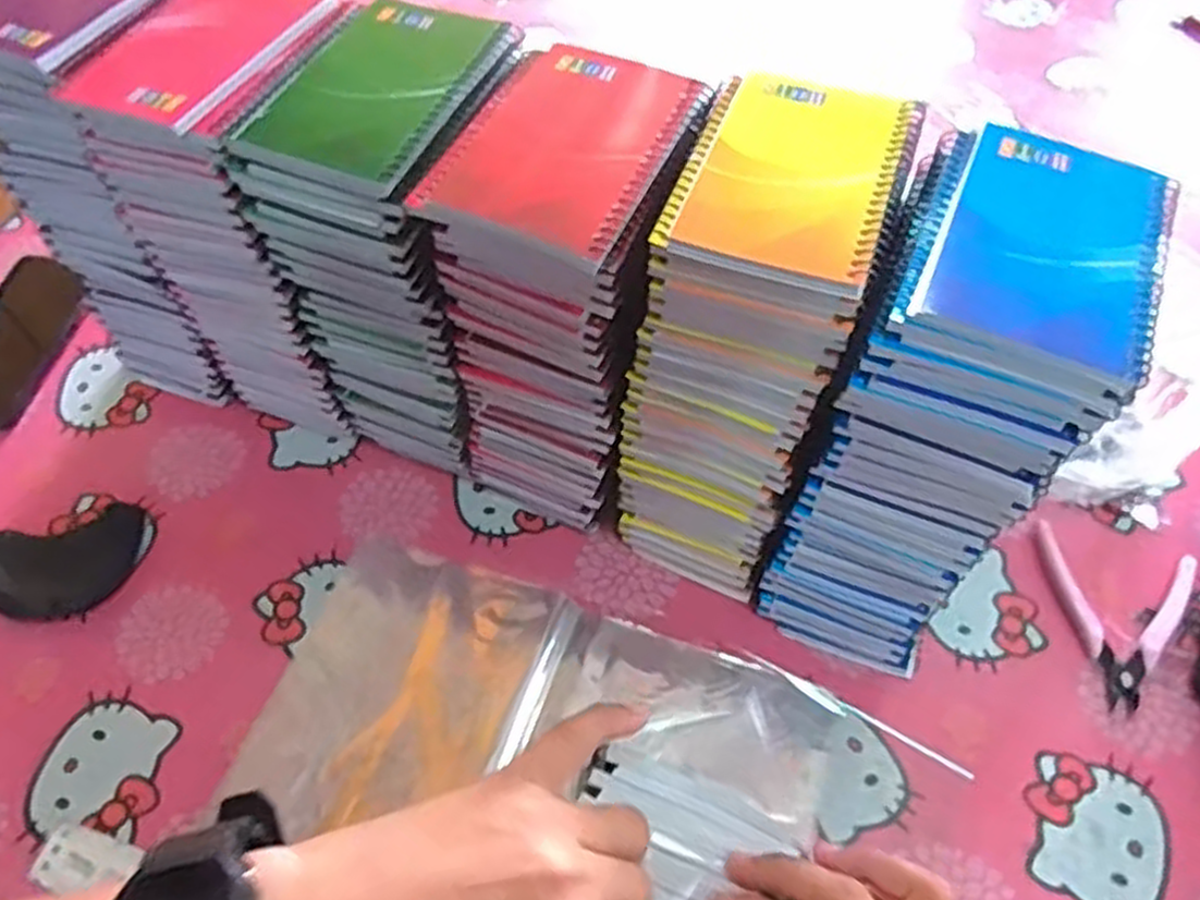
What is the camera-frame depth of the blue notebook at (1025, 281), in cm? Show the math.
Edges: (934, 241), (1154, 331)
True span parallel to the image plane ≈ 9.8 cm
Span in the image = √((1154 − 934)² + (331 − 241)²) = 238 px
Focal length ≈ 840 px
Distance = focal length × true span ÷ span in the image = 840 × 9.8 ÷ 238 = 34.6 cm
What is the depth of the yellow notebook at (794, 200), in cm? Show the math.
Edges: (703, 133), (902, 185)
True span parallel to the image plane ≈ 9.1 cm
Span in the image = √((902 − 703)² + (185 − 133)²) = 206 px
Distance = focal length × true span ÷ span in the image = 840 × 9.1 ÷ 206 = 37.1 cm
